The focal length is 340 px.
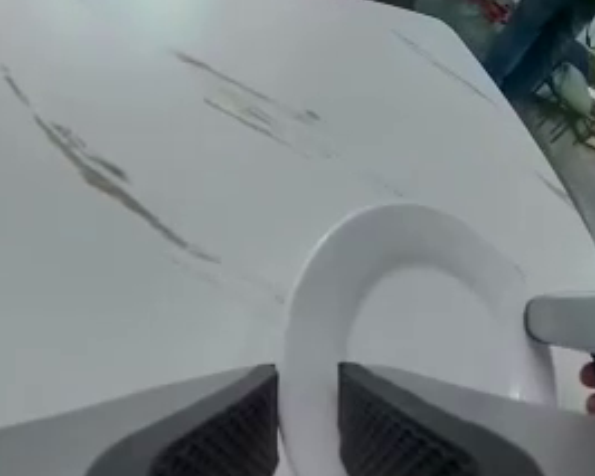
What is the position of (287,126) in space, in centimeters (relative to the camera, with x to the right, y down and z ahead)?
(-0.7, -7.7, 22.3)

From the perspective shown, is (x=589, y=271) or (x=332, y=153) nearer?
(x=332, y=153)

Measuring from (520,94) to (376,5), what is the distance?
1928 mm

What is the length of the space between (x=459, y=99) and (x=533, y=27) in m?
1.685

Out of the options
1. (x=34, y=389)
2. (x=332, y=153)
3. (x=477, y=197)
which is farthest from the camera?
(x=477, y=197)

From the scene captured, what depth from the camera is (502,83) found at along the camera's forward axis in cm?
172.0

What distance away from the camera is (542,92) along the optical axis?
8.801 ft

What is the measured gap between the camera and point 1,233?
0.453 ft

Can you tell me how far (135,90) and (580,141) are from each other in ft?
13.672

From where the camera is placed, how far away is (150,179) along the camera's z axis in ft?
0.576

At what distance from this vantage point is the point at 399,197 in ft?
0.743

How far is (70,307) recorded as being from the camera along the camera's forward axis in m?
0.138

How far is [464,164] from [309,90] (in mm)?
146

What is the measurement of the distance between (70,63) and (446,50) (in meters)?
0.408

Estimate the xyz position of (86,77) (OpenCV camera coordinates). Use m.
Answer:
(-0.143, -0.105, 0.190)

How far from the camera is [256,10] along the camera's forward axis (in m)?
0.278

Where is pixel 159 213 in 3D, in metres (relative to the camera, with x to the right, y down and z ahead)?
(-0.072, -0.012, 0.169)

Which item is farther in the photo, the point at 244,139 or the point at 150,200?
the point at 244,139

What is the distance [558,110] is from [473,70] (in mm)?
3526

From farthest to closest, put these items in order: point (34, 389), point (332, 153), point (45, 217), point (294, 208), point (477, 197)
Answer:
point (477, 197) > point (332, 153) > point (294, 208) > point (45, 217) > point (34, 389)

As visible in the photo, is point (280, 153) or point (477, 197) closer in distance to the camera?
point (280, 153)

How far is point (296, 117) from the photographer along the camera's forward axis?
0.752ft

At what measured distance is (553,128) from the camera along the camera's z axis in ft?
8.730
